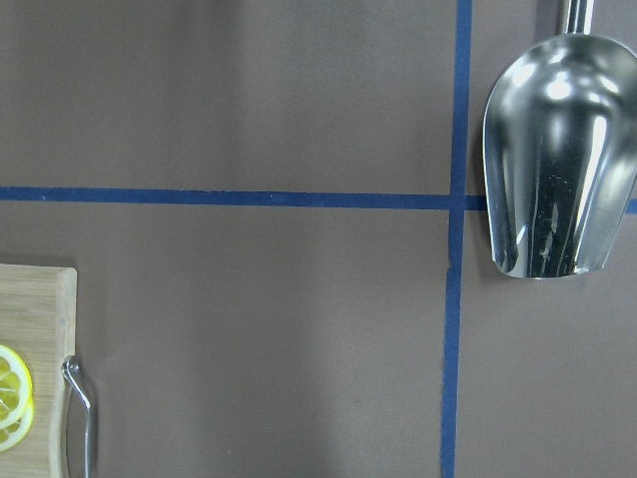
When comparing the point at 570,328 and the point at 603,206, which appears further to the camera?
the point at 570,328

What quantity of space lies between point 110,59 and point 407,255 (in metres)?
0.245

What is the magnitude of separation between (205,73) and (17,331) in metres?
0.217

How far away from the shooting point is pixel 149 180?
322 millimetres

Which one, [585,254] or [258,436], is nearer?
[585,254]

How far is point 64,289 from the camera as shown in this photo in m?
0.315

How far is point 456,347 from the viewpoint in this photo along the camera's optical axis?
12.43 inches

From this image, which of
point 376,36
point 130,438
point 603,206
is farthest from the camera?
point 130,438

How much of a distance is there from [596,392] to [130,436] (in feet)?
1.063

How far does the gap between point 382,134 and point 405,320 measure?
5.00 inches

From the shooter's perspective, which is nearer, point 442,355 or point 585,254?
point 585,254

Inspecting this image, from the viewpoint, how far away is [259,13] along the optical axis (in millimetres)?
313

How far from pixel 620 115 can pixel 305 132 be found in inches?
7.50

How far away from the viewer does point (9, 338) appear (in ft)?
1.030

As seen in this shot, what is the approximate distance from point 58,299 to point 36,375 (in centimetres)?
5.4

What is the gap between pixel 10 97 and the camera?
12.79 inches

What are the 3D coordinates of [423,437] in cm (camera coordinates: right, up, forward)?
(7.2, -13.7, 31.9)

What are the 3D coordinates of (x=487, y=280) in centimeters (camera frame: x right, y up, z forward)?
(11.4, -2.8, 31.3)

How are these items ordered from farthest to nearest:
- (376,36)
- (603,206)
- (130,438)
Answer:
(130,438) → (376,36) → (603,206)

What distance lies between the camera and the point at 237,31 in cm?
31.5

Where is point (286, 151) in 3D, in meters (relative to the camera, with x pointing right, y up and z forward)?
(-0.022, 0.060, 0.316)

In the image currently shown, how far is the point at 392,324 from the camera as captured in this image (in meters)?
0.317

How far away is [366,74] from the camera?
1.021 ft
